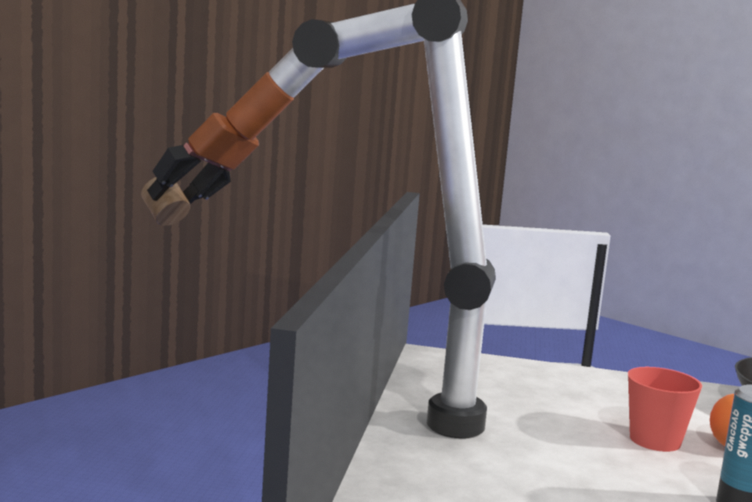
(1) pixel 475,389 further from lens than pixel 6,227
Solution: No.
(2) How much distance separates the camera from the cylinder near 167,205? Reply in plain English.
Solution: The distance between the camera and the cylinder near 167,205 comes out to 44.4 in.
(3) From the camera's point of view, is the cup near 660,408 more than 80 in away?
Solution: No.
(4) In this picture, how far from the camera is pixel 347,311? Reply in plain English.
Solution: Pixel 347,311 is at a depth of 34.9 in.
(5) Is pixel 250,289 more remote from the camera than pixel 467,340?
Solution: Yes.
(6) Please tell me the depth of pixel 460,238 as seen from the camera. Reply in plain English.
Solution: The depth of pixel 460,238 is 41.8 in.
